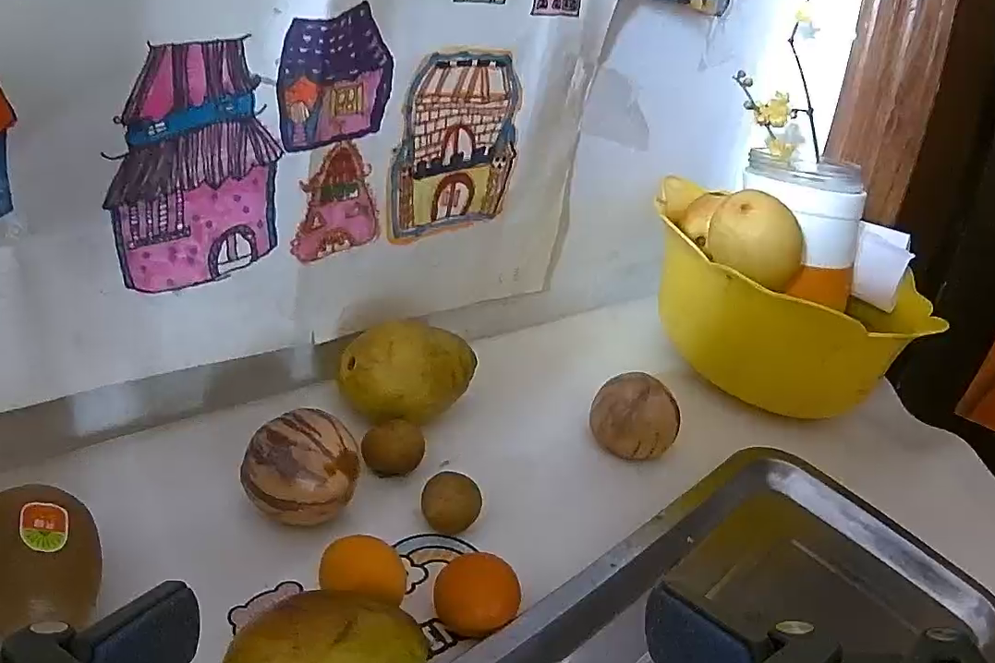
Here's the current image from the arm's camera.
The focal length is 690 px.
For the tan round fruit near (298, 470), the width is 0.05 metres.
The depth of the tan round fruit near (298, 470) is 0.27 metres.
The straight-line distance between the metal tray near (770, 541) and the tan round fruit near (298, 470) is 0.24 metres.
